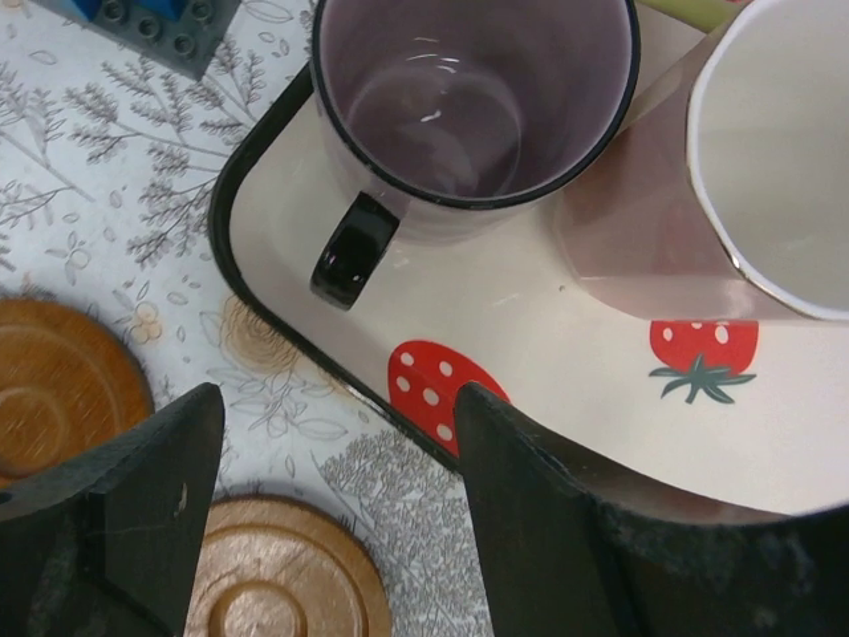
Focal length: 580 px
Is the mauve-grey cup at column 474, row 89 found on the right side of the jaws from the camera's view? yes
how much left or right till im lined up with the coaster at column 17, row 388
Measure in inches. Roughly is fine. left by 5 in
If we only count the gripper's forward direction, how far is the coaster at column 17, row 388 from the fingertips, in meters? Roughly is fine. approximately 0.05 m
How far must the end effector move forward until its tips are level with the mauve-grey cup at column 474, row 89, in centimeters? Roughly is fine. approximately 14 cm
